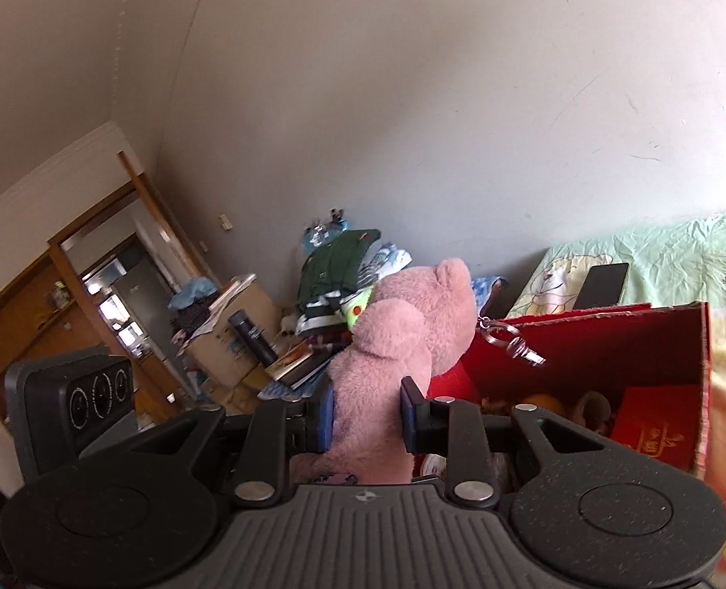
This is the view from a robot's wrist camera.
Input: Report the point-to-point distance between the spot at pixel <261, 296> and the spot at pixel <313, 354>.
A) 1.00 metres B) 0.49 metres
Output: B) 0.49 metres
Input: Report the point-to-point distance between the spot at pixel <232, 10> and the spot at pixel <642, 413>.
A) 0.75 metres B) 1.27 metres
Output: B) 1.27 metres
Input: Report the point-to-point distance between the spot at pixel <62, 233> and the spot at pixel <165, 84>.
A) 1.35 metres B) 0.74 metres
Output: A) 1.35 metres
